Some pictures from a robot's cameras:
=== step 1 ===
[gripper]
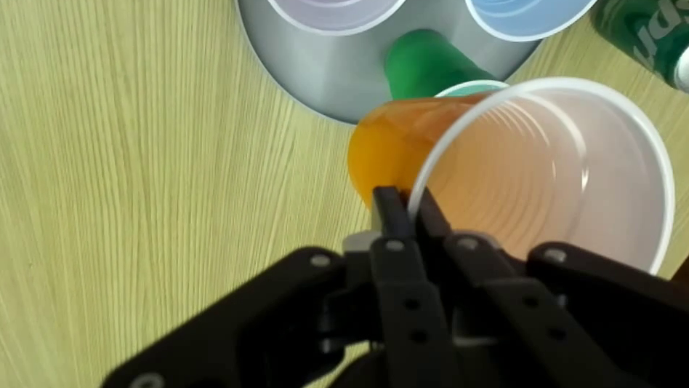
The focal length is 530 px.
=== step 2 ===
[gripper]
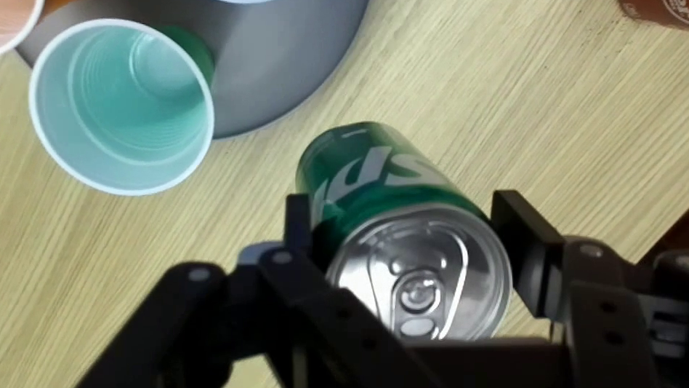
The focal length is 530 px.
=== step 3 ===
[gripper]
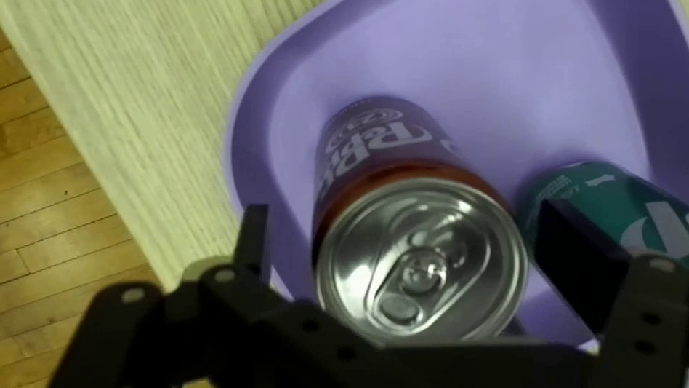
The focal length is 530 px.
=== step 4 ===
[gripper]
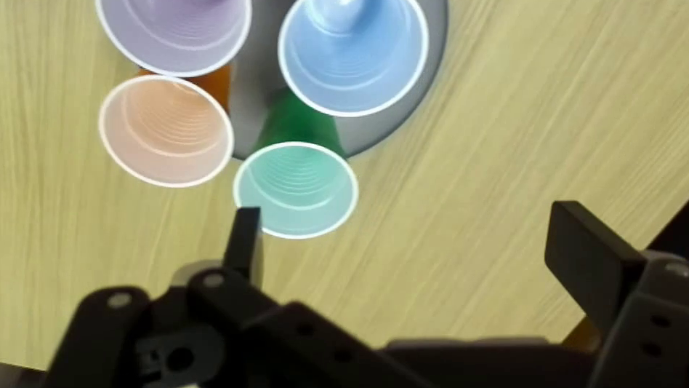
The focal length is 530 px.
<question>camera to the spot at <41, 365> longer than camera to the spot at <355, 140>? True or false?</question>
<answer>True.</answer>
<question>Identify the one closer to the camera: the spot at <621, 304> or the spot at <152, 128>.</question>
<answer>The spot at <621, 304>.</answer>
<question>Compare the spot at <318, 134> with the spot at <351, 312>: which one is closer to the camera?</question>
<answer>The spot at <318, 134>.</answer>
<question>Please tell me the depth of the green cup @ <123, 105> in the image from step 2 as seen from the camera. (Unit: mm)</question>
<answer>319 mm.</answer>
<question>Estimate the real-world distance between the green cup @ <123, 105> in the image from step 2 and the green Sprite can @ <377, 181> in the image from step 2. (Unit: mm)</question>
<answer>219 mm.</answer>
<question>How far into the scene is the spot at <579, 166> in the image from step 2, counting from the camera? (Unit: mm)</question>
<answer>429 mm.</answer>
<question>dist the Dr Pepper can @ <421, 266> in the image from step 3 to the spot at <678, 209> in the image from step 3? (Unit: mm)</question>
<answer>104 mm.</answer>
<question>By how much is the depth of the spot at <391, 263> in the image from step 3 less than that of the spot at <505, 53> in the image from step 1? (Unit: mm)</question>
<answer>320 mm.</answer>
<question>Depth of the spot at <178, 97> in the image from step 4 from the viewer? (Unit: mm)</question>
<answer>431 mm.</answer>
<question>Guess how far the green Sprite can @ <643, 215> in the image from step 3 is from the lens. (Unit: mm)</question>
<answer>190 mm.</answer>
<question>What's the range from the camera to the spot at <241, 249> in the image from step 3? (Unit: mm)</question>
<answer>130 mm.</answer>
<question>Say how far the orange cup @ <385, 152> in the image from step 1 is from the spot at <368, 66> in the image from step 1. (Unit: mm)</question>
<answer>272 mm.</answer>
